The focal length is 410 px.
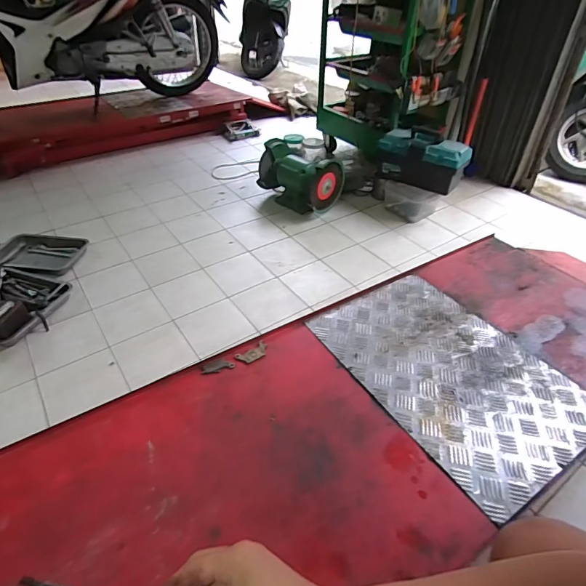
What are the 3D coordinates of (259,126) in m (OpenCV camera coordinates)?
(-0.213, -1.051, 2.555)

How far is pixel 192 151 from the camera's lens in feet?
7.50

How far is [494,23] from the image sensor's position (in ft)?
5.67

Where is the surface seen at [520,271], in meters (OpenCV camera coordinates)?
(0.676, -0.064, 1.207)

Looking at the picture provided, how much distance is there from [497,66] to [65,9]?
196.6 centimetres

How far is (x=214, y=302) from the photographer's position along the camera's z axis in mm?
1366

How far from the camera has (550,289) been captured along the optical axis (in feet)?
3.77

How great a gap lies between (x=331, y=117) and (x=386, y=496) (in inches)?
74.60

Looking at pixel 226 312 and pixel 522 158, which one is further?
pixel 522 158

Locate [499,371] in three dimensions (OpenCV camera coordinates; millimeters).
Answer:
(475, 180, 932)

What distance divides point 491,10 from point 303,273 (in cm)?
136.4

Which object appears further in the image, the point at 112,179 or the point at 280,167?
the point at 112,179

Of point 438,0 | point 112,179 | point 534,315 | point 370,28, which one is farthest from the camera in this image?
point 112,179

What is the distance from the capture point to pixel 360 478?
0.73 m

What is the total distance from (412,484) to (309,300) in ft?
2.42

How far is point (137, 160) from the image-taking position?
2204mm

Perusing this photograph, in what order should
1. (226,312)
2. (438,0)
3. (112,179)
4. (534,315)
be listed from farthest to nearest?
(112,179)
(438,0)
(226,312)
(534,315)

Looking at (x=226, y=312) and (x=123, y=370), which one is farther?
(x=226, y=312)

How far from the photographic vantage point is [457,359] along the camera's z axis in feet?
3.12

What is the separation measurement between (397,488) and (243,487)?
27.4cm

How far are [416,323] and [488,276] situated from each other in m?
0.33

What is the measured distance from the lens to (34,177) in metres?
2.02

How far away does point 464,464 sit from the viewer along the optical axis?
0.76 meters
